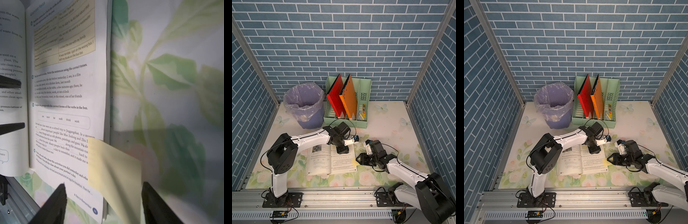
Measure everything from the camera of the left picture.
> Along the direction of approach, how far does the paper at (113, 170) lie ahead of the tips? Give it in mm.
24 millimeters from the fingertips.
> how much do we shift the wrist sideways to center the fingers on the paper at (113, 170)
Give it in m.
0.013 meters right.
